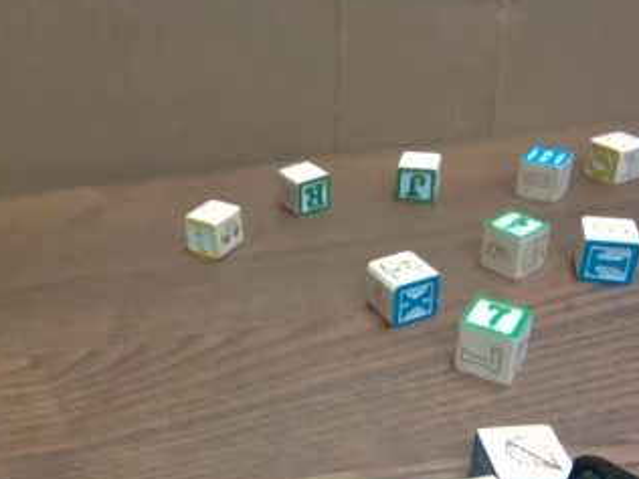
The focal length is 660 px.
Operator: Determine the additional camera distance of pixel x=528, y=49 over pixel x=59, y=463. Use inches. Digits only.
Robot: 13
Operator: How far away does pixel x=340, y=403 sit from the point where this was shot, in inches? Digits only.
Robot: 14
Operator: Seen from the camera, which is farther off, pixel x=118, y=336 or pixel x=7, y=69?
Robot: pixel x=7, y=69
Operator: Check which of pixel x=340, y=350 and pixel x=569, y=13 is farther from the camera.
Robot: pixel x=569, y=13
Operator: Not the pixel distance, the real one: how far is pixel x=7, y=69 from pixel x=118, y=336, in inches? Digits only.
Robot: 12
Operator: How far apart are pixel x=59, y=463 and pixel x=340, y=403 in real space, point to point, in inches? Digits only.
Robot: 6
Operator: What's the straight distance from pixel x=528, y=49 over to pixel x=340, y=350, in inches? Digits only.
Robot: 15
